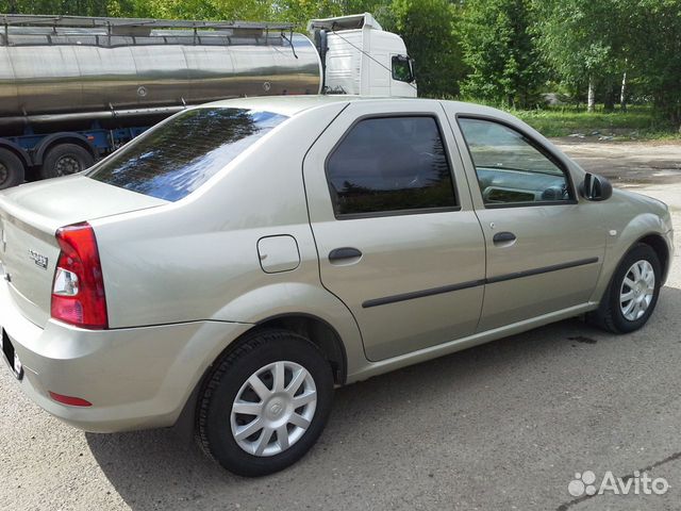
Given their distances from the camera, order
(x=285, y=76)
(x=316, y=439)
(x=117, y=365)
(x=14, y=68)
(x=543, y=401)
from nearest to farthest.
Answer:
(x=117, y=365), (x=316, y=439), (x=543, y=401), (x=14, y=68), (x=285, y=76)

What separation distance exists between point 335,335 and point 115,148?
432 inches

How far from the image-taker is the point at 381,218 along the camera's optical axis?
3154 mm

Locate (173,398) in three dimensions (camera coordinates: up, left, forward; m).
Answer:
(-0.58, 0.67, 2.59)

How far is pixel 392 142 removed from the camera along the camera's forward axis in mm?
3334

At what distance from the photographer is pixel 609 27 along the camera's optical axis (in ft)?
71.2

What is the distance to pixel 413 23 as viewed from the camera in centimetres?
4212

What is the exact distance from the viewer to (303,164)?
295 centimetres

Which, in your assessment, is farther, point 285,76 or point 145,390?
point 285,76

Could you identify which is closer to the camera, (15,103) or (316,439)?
(316,439)

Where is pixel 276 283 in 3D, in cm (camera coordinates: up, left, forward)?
(-12, 28, 276)

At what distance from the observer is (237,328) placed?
8.71 ft

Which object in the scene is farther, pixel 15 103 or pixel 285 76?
pixel 285 76

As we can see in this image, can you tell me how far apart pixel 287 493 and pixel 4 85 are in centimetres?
1046

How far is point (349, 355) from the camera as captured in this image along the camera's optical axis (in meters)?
3.12

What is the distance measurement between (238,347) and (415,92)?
50.5 ft

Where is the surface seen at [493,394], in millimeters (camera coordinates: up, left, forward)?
(-801, -880, 3709)

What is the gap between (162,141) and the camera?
344 centimetres

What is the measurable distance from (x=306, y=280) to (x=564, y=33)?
22838mm

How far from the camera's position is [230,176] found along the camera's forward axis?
9.07 ft

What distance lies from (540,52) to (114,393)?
1326 inches

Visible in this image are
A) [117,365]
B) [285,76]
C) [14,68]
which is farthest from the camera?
[285,76]

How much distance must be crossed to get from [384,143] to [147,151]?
1.25 meters
